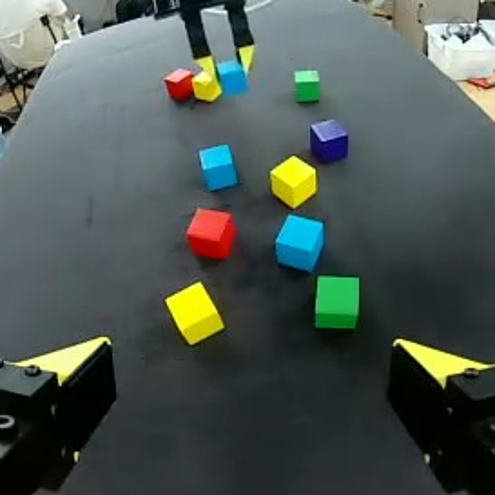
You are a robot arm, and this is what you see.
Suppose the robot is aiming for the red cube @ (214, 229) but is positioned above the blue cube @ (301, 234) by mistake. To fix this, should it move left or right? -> left
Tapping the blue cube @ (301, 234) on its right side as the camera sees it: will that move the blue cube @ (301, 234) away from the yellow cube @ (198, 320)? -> no
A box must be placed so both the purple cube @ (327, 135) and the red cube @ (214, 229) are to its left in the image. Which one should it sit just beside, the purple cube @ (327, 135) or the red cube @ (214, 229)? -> the purple cube
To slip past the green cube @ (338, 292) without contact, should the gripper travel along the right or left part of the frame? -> left
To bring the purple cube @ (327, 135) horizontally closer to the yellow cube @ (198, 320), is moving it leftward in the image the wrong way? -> no
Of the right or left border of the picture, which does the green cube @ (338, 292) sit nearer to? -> right
